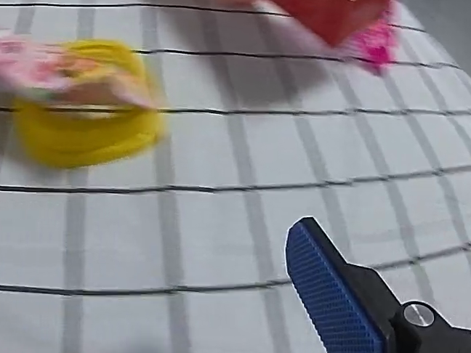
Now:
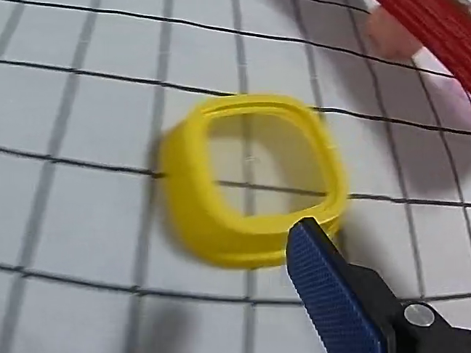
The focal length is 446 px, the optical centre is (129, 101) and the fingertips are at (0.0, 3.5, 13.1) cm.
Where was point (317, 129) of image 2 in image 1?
[141, 66]
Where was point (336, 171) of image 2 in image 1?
[158, 94]
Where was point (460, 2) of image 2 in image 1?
out of view
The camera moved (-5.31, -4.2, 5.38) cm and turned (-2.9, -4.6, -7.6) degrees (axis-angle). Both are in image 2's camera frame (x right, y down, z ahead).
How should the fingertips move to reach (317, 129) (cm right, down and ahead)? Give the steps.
Same point in image 1: (141, 66)
Lens distortion: too large to triangulate
Estimated depth ≈ 16.7 cm
Right of the camera ≈ 7.5 cm
Down from the camera ≈ 1.1 cm
From the fingertips = (right, down, depth) − fingertips = (7.5, 1.1, 16.7) − (0.0, 3.5, 13.1) = (7.5, -2.4, 3.6) cm
Between the fingers? no
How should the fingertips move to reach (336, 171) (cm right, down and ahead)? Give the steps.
Same point in image 1: (158, 94)
Lens distortion: too large to triangulate
Estimated depth ≈ 15.8 cm
Right of the camera ≈ 8.0 cm
Down from the camera ≈ 2.7 cm
From the fingertips = (right, down, depth) − fingertips = (8.0, 2.7, 15.8) − (0.0, 3.5, 13.1) = (8.0, -0.8, 2.7) cm
Between the fingers? no
